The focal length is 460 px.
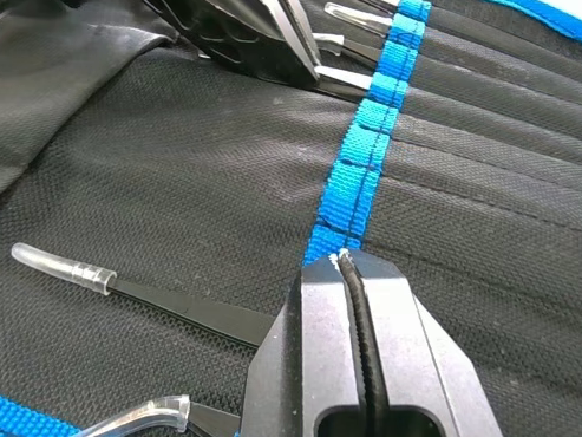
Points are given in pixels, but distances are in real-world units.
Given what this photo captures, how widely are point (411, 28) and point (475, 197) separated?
10.3 centimetres

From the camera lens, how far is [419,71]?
177 mm

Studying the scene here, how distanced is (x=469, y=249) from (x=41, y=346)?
105 mm

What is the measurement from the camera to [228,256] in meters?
0.119

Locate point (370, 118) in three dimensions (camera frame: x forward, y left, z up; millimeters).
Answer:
(152, -26, 32)

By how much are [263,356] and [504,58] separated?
184mm

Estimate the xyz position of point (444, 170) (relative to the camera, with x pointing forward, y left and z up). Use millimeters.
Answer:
(134, -45, 14)

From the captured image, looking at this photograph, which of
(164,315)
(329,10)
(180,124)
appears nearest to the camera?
(164,315)

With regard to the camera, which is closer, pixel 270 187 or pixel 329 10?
pixel 270 187

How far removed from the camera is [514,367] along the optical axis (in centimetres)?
10.7

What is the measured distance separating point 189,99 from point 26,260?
7.0 centimetres

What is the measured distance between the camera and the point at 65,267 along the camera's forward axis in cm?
11.1

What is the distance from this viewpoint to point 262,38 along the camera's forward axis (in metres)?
0.146

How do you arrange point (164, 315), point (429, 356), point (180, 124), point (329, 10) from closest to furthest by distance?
point (429, 356) → point (164, 315) → point (180, 124) → point (329, 10)

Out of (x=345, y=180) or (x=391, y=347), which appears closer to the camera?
(x=391, y=347)

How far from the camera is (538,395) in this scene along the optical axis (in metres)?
0.104

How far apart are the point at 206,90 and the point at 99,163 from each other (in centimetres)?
4.4

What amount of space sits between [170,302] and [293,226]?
37 mm

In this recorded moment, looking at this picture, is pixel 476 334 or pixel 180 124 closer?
pixel 476 334

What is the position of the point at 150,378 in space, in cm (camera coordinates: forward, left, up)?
(10.0, 3.1, -3.5)

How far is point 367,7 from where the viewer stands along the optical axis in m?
0.206

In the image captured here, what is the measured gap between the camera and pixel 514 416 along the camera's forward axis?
3.94 inches

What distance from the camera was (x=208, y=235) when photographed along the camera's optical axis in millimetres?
121
